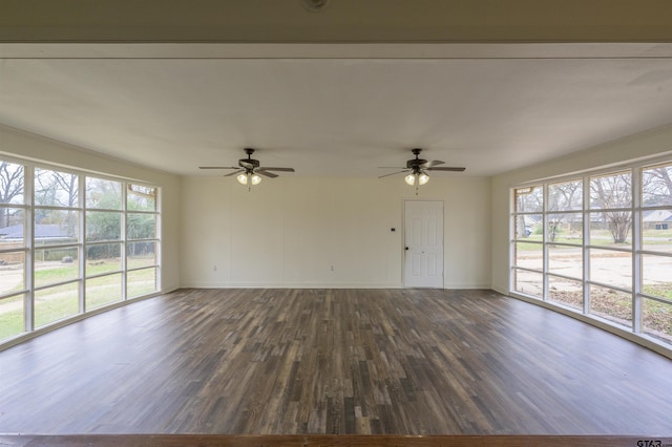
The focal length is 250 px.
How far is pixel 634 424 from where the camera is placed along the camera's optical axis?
2012mm

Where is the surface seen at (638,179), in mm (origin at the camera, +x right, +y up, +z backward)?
(4286, 616, -3584)

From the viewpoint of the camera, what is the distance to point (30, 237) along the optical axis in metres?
3.62

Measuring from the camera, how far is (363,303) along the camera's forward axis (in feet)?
17.0

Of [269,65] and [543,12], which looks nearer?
[543,12]

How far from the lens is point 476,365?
287 centimetres

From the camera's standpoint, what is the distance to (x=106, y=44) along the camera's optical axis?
49.9 inches

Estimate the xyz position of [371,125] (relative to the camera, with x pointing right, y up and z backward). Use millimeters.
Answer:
(407, 1135, -2930)

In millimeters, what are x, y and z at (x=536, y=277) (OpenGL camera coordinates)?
(4247, -1148, -5379)

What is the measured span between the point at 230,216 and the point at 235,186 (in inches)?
30.8

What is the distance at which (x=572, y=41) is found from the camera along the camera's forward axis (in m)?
1.25

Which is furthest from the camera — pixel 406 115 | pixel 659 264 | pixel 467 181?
pixel 467 181

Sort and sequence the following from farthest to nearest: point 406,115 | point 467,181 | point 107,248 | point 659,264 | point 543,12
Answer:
point 467,181, point 107,248, point 659,264, point 406,115, point 543,12

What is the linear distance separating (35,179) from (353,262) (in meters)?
5.78

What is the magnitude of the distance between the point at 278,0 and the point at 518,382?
145 inches

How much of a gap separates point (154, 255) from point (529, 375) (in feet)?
23.2

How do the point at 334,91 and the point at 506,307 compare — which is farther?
the point at 506,307

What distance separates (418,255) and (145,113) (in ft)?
19.5

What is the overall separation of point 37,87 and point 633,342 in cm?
727

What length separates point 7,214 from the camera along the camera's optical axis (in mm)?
3408

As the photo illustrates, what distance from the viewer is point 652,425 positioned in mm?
2004

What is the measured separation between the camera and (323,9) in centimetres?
124

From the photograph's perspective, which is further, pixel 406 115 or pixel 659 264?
pixel 659 264
